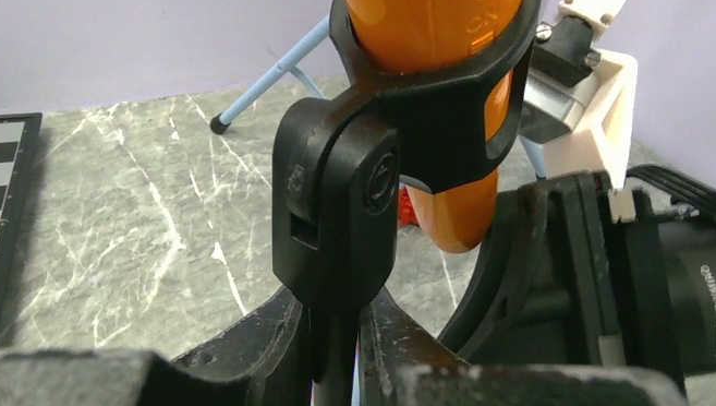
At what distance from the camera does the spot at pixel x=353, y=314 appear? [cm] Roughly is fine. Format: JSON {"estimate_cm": 10}
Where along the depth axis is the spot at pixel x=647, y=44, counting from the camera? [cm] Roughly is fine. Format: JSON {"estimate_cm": 67}
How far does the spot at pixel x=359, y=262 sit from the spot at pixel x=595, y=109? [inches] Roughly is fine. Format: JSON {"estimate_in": 5}
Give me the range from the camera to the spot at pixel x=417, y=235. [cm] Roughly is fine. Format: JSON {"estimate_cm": 48}
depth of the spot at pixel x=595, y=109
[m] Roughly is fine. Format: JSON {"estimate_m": 0.17}
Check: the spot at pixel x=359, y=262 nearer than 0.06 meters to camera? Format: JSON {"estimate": false}
